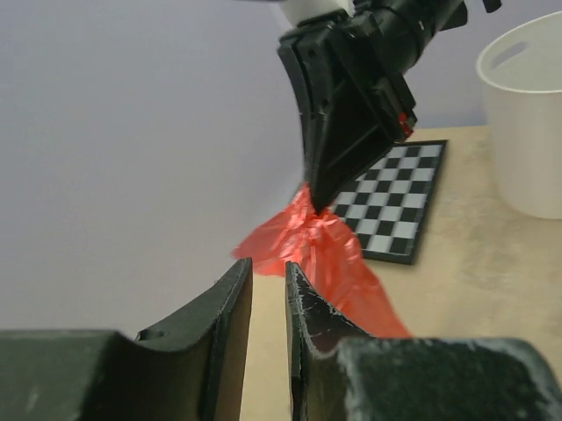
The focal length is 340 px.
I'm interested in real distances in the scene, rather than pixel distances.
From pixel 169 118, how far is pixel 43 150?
21.4 centimetres

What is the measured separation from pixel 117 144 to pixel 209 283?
334 millimetres

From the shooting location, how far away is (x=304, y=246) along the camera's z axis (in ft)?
0.79

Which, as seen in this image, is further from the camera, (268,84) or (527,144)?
(268,84)

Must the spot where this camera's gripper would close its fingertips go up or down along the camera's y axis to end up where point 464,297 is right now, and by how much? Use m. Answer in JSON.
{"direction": "down", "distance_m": 0.104}

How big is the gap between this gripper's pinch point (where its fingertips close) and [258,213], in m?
0.68

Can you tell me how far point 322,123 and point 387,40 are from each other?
0.223 ft

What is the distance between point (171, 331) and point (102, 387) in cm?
3.9

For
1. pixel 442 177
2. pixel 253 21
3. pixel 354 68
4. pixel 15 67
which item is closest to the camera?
pixel 354 68

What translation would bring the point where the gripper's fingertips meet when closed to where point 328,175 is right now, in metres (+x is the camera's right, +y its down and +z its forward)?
(0.039, -0.052, 0.103)

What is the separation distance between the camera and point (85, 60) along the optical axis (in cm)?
50.8

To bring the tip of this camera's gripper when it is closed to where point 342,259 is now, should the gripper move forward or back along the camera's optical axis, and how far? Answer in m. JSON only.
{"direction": "forward", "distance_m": 0.100}

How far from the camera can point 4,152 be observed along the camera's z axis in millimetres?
445

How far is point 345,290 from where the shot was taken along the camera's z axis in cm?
25.4

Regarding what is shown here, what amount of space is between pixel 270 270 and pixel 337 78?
13.5 centimetres

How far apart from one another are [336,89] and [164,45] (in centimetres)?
50.6

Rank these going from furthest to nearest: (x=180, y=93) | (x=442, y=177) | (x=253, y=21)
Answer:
(x=253, y=21) > (x=442, y=177) > (x=180, y=93)

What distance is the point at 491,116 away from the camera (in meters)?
0.48

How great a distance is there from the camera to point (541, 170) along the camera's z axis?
476mm

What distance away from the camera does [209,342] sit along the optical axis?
79mm

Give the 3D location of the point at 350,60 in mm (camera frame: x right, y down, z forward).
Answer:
(41, -96, 215)

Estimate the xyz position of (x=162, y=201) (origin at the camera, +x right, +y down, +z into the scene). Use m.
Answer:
(-0.228, -0.022, 0.630)

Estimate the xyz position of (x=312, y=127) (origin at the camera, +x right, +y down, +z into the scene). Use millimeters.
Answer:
(18, -61, 245)

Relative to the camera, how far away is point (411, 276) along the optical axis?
0.58 m

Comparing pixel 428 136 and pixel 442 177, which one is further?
pixel 428 136

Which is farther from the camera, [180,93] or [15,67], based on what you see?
[180,93]

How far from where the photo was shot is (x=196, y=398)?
0.07 metres
